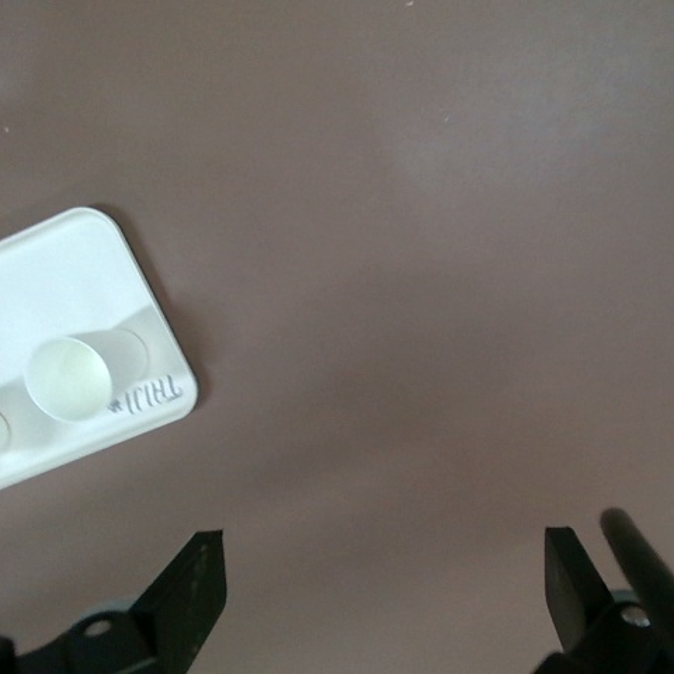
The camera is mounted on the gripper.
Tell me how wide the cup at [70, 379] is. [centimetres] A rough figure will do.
7 centimetres
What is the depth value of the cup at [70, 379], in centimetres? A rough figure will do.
48 centimetres
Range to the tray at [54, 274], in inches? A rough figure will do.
20 inches
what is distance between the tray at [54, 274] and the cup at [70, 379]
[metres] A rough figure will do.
0.11 metres
